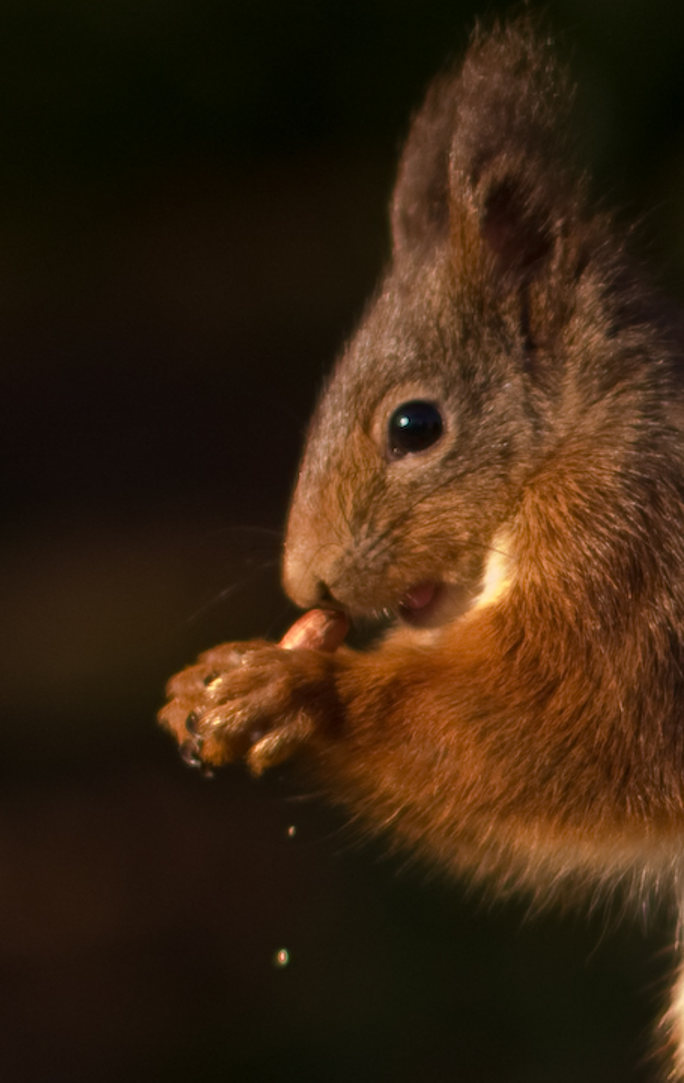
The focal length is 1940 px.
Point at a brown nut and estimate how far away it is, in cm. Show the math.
Pixel: (317, 630)
Opposite edges: (280, 641), (348, 623)
Apparent size = sqrt((348 - 280)^2 + (641 - 623)^2) = 70 px
Real size ≈ 1.1 cm
Depth = focal length * real size / apparent size = 1940 * 1.1 / 70 = 30.5 cm
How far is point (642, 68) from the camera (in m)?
0.40
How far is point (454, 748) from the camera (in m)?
0.29
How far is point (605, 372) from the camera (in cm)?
30.6
